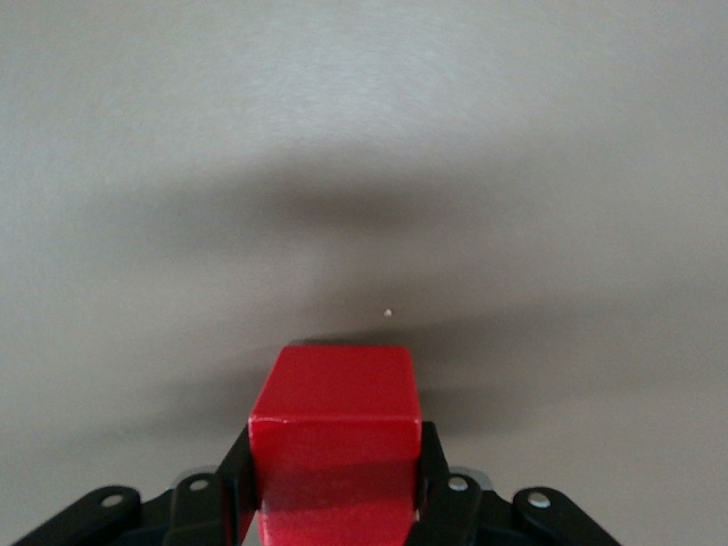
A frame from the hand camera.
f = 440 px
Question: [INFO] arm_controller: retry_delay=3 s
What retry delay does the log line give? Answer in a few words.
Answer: 3 s

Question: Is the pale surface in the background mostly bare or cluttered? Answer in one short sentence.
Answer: The pale surface is mostly bare.

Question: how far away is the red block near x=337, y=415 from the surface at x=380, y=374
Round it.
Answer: 3 cm

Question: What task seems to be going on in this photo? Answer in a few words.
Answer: Picking up or placing a red block

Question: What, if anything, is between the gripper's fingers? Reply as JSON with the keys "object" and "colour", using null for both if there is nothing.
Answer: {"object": "block", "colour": "red"}

